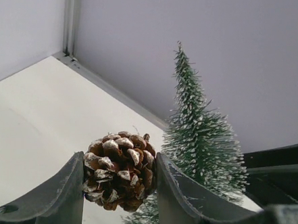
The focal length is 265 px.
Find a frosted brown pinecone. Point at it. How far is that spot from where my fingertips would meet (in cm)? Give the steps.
Where the fingertips would meet: at (122, 160), depth ≈ 14.9 cm
Frosted brown pinecone: at (120, 170), depth ≈ 12.9 cm
Ahead = object depth - fingertip depth = 12.9 - 14.9 = -2.0 cm
Right of the fingertips ≈ -0.1 cm
Down from the fingertips ≈ 0.2 cm
Total distance = √(ahead² + right² + down²) = √((-2.0)² + (-0.1)² + 0.2²) = 2.0 cm
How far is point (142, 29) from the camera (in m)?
0.670
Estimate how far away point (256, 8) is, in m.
0.500
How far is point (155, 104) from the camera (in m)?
0.769
